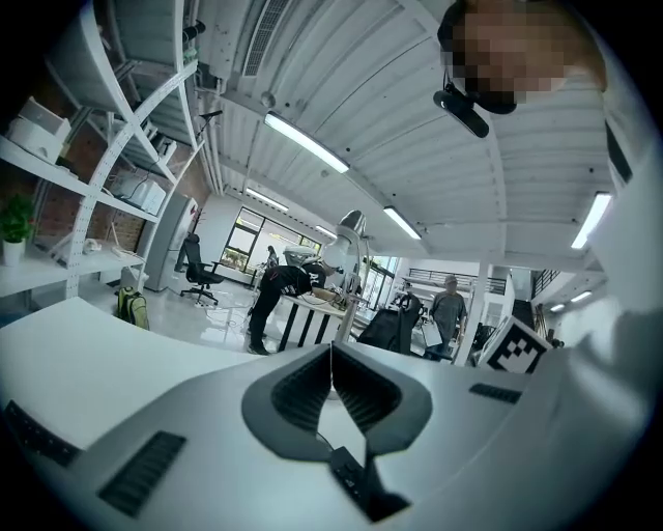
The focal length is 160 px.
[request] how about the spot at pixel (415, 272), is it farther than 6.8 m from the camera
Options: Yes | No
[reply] No
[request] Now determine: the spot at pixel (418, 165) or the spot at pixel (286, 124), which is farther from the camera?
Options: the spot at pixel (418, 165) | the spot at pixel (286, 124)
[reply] the spot at pixel (418, 165)
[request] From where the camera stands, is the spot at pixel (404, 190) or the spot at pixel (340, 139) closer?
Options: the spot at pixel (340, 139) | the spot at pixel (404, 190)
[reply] the spot at pixel (340, 139)
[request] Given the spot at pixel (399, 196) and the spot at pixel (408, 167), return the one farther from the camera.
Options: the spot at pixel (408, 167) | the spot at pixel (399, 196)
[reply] the spot at pixel (399, 196)
